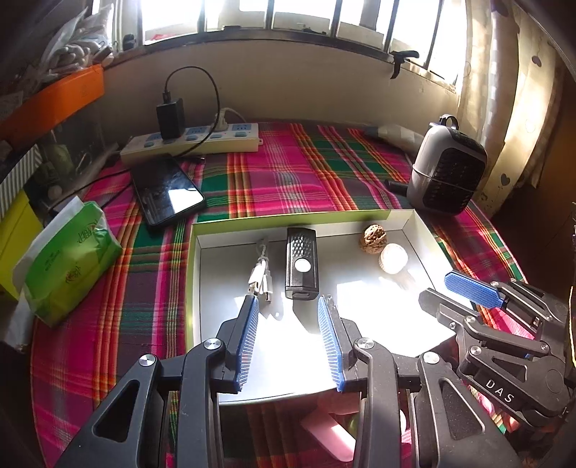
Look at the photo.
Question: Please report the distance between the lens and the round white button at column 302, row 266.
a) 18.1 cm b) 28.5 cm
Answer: a)

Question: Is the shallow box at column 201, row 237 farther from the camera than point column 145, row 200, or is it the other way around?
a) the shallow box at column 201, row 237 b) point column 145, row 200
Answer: b)

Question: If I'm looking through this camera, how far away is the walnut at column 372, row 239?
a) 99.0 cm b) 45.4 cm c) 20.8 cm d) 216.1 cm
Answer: c)

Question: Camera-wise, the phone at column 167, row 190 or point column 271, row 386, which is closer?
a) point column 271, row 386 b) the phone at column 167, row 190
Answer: a)

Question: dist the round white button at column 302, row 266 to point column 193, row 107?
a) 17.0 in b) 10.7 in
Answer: a)

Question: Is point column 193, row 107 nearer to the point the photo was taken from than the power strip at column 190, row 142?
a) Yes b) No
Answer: b)

